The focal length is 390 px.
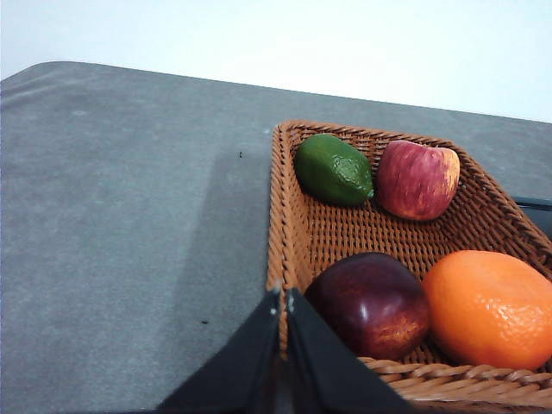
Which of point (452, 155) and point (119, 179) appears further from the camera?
point (119, 179)

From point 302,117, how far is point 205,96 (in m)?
0.16

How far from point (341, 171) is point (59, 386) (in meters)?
0.25

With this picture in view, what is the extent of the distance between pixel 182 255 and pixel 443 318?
192 mm

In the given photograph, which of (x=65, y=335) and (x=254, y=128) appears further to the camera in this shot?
(x=254, y=128)

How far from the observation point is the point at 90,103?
1.750 feet

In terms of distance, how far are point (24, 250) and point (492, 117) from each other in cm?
76.5

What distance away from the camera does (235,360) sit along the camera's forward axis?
8.4 centimetres

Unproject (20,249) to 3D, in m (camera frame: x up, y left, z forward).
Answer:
(-0.032, 0.195, 0.288)

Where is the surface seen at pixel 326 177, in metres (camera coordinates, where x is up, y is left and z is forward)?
(0.026, -0.036, 0.354)

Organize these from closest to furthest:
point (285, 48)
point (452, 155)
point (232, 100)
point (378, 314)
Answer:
point (378, 314)
point (452, 155)
point (232, 100)
point (285, 48)

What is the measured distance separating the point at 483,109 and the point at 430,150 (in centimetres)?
49.4

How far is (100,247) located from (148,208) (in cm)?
6.3

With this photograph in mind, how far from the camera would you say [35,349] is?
22.3cm

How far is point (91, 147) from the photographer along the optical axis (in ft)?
1.42

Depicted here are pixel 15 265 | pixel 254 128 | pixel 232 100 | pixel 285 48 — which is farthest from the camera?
pixel 285 48

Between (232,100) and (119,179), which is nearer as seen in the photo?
(119,179)

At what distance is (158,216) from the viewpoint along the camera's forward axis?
13.54 inches

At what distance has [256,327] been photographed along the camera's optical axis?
0.10 meters

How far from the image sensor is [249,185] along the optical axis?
41.2cm

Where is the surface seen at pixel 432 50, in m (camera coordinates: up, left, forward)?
(0.269, -0.251, 0.680)

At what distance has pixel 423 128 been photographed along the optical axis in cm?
63.9

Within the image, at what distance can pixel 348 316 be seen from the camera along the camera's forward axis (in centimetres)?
19.8
